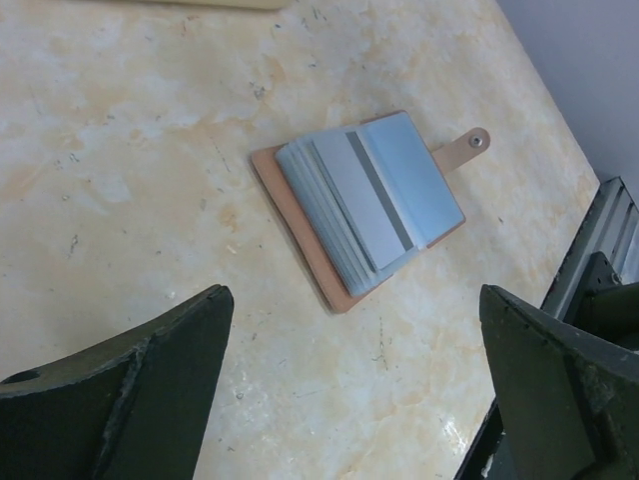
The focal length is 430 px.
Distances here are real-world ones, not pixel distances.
What is the Euclidean distance between pixel (463,175) and pixel (595,308)? 7.3in
the depth at pixel (595,308)? 15.5in
I want to know how far pixel (217,328) is from the camera. 5.4in
Is pixel (463,175) nearer to the camera than pixel (287,19), or the other way round? pixel (287,19)
For this image, determine the depth of pixel (78,73). 8.2in
How far off is pixel (316,240) from whoever took this picture? 9.8in
depth from camera for pixel (48,59) 8.0in
